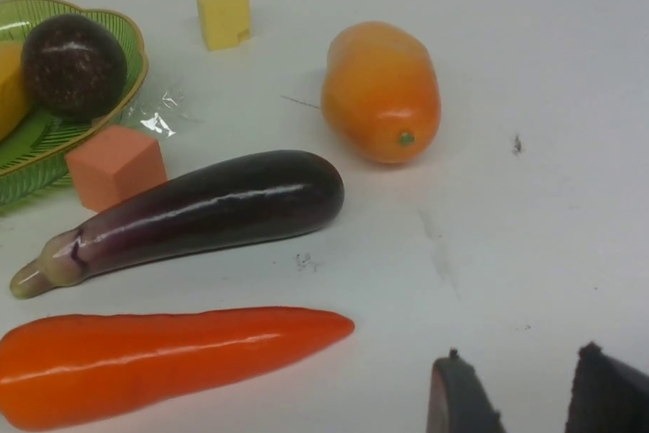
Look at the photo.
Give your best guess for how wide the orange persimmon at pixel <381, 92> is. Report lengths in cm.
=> 6.4
